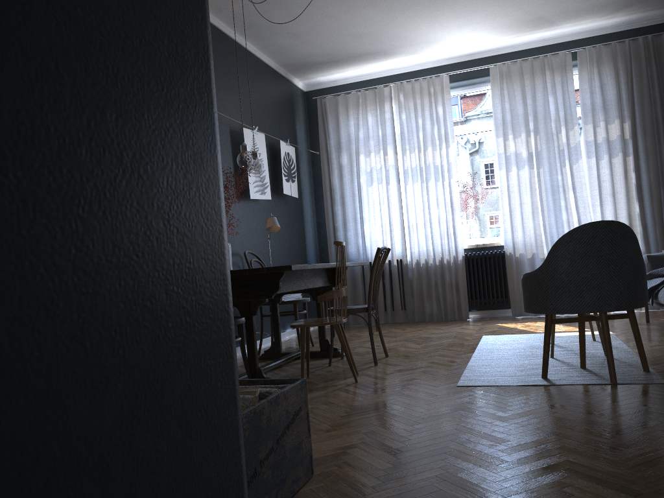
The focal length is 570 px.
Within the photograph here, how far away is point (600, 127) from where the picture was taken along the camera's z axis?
595cm

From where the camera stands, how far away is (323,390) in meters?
3.28

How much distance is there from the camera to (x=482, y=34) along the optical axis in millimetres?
6003

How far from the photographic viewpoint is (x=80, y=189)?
2.97 ft

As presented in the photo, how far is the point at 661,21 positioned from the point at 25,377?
6.94 meters

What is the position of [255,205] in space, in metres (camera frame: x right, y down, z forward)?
(-0.75, -0.51, 5.60)

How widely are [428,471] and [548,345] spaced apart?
150 cm

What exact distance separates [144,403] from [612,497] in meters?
1.28

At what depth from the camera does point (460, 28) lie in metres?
5.79

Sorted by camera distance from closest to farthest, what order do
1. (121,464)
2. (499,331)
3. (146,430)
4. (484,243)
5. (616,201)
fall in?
(121,464)
(146,430)
(499,331)
(616,201)
(484,243)

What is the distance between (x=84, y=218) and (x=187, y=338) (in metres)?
0.34

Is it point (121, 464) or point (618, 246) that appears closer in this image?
point (121, 464)

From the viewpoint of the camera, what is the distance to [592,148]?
237 inches

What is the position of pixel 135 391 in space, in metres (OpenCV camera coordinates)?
(-0.34, 0.23, 0.99)

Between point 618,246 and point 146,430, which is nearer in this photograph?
point 146,430

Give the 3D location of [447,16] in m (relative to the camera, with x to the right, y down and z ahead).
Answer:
(1.10, -2.31, 5.48)

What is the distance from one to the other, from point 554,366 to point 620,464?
167cm

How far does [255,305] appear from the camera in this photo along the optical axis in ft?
11.1

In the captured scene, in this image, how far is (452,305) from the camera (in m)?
6.48

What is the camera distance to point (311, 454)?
1.90 meters

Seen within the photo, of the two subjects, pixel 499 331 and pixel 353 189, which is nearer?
pixel 499 331

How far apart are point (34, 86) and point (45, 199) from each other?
0.54ft

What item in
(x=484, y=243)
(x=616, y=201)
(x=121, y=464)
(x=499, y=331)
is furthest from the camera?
(x=484, y=243)
